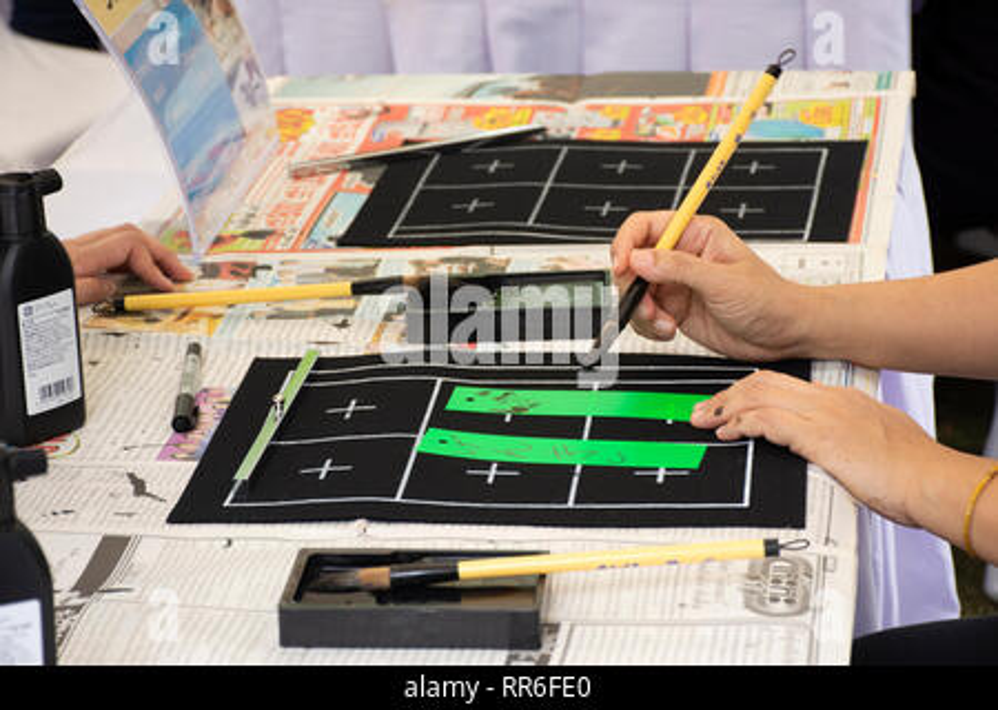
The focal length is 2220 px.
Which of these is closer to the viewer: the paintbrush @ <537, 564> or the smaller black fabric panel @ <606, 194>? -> The paintbrush
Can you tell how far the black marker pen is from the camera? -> 1.43 m
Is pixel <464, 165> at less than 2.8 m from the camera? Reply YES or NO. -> YES
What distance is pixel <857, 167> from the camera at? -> 1.73 m
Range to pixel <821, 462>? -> 1.31 m
